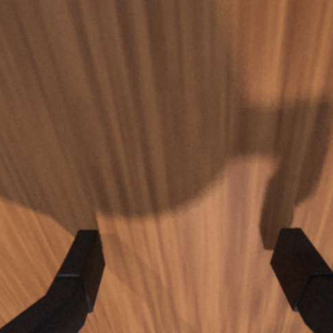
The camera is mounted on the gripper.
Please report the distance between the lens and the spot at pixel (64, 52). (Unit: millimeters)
76 mm
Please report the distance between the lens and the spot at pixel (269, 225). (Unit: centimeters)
11.1 cm
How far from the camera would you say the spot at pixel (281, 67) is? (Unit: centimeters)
7.8 cm
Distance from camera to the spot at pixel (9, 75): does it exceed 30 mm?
yes
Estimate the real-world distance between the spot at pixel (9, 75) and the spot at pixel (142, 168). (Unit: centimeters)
5.9 cm
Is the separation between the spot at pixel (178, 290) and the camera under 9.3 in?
yes
